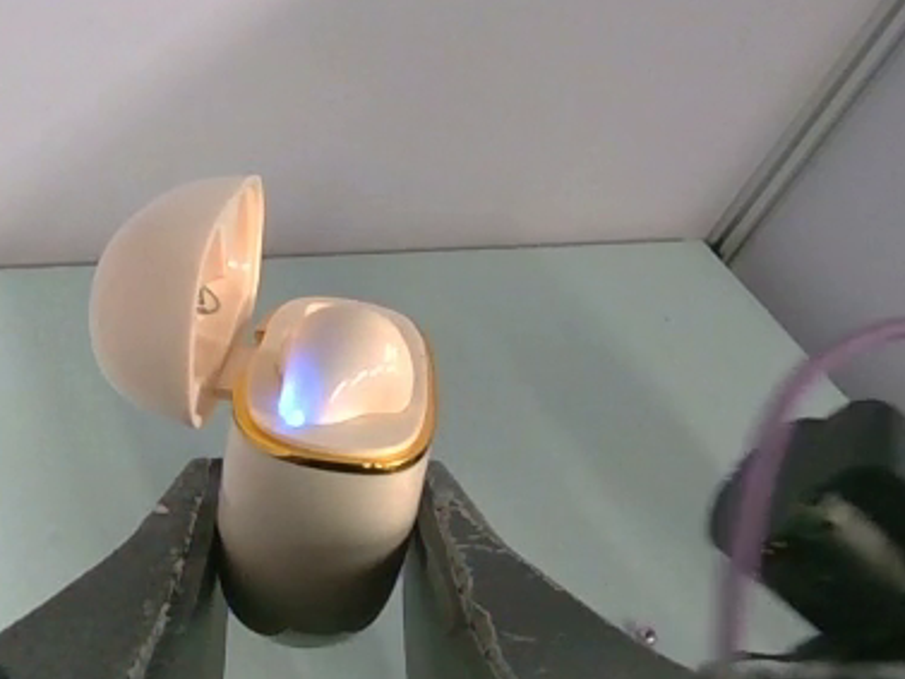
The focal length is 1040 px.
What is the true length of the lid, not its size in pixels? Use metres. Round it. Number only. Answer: 0.03
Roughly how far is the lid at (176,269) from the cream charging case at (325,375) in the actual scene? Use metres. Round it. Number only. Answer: 0.02
